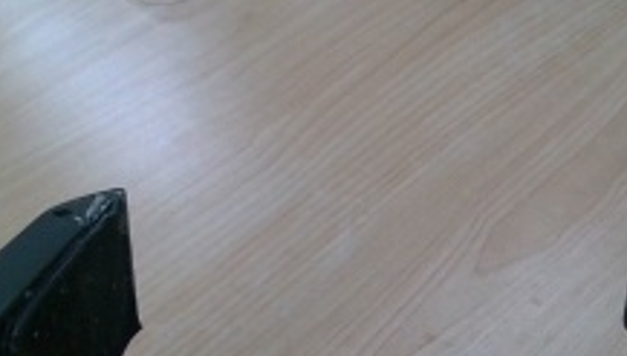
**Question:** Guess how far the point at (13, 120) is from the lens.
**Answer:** 0.36 meters

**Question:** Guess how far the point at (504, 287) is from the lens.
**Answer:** 0.23 meters

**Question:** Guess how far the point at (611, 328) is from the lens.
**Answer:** 0.21 meters

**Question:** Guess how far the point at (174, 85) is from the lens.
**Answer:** 0.35 meters

